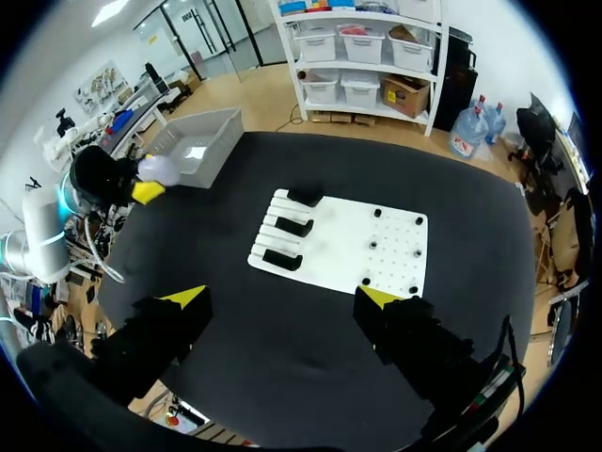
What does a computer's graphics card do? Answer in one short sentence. It produces the images that are shown on the screen.
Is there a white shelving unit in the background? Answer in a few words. Yes, there is.
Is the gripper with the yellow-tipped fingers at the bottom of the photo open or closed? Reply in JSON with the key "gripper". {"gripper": "open"}
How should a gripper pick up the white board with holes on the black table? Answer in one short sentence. Grip it by its thin edges and keep it level so nothing on it slides off.
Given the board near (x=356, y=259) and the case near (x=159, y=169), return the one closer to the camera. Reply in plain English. Should be the case.
